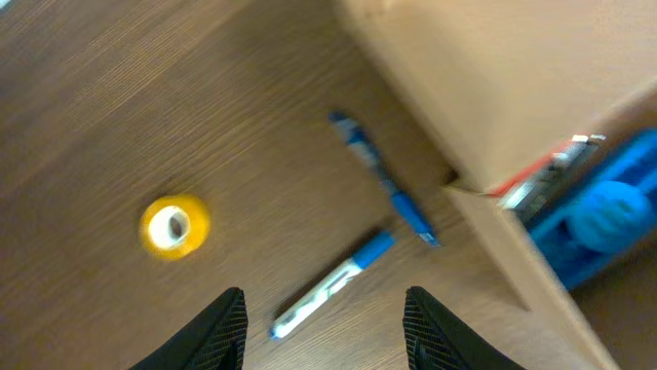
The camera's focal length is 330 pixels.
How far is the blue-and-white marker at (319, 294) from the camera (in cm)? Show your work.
True size ~ 14.0 cm
Endpoints: (271, 335), (390, 235)
Size in the image = sqrt((390 - 271)**2 + (335 - 235)**2) = 155 px
Distance from the camera = focal length * true size / size in the image = 330 * 14.0 / 155 = 29.8 cm
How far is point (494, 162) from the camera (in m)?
0.19
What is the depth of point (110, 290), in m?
0.33
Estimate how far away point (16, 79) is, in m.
0.33
